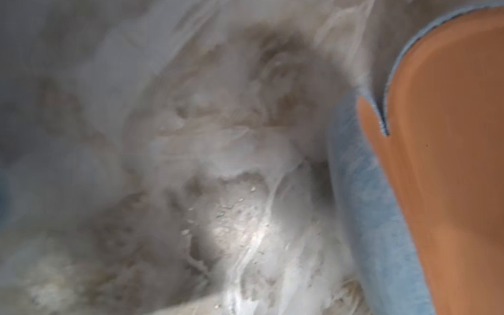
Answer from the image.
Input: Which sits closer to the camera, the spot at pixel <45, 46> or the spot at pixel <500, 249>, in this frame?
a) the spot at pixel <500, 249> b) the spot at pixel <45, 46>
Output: b) the spot at pixel <45, 46>
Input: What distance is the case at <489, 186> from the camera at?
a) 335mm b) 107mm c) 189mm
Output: b) 107mm
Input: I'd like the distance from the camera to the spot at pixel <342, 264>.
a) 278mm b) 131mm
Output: b) 131mm
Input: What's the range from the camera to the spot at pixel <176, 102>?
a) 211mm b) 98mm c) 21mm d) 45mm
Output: b) 98mm
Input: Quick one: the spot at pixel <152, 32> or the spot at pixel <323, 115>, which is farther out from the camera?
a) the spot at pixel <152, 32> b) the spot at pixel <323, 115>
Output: b) the spot at pixel <323, 115>
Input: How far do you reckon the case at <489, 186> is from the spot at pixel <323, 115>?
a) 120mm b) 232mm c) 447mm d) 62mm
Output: d) 62mm
